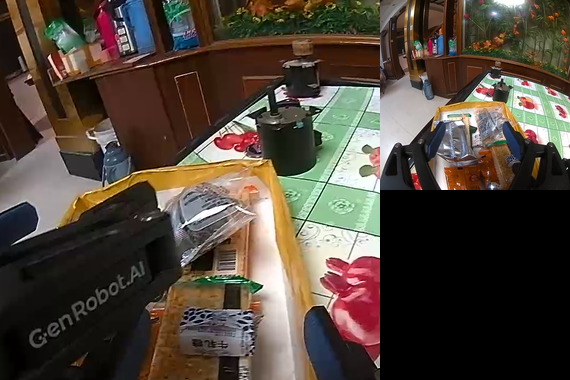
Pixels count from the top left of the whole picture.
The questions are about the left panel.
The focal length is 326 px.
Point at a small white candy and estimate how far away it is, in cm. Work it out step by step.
Position in the image: (218, 332)
Edges: (179, 330), (255, 333)
Size in pixels = √((255 - 179)² + (333 - 330)²) = 76 px
Real size ≈ 3.4 cm
Depth = focal length · real size / size in pixels = 326 · 3.4 / 76 = 14.6 cm
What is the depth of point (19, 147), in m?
3.032
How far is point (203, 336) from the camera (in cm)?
13.7
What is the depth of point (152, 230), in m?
0.087
